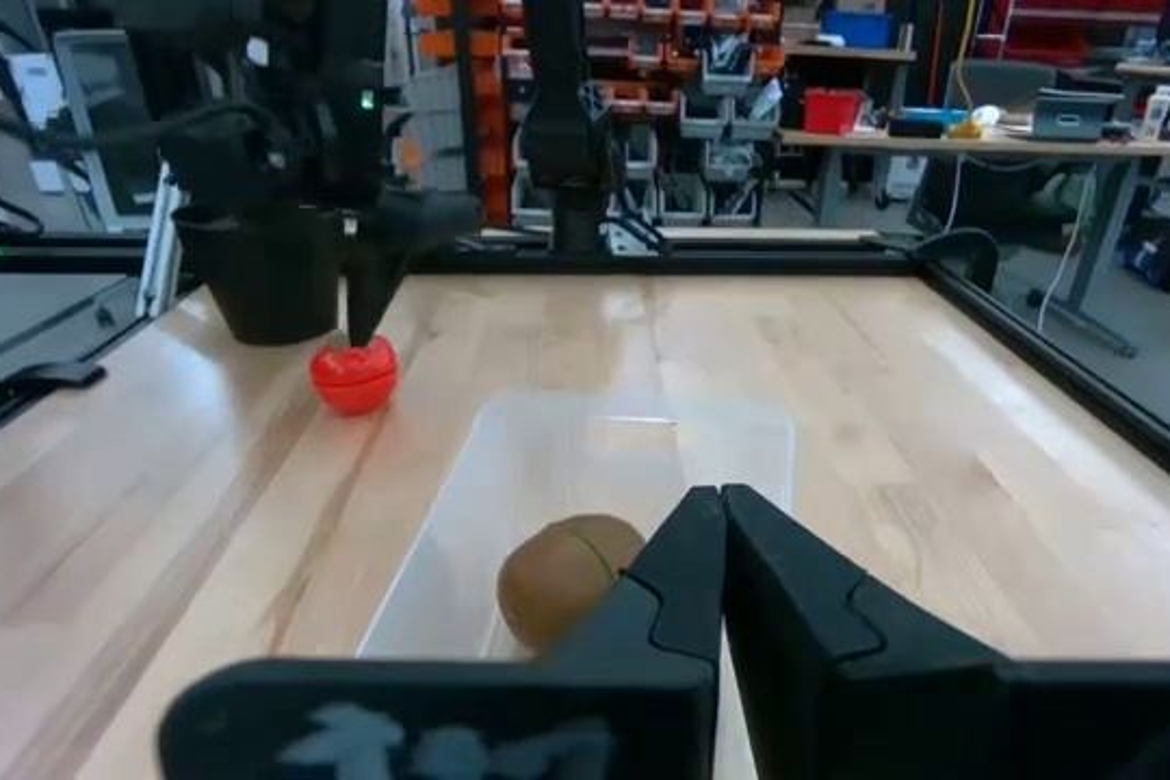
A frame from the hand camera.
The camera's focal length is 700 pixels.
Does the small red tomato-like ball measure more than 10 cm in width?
No.
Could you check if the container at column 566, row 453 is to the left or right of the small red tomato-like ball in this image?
right
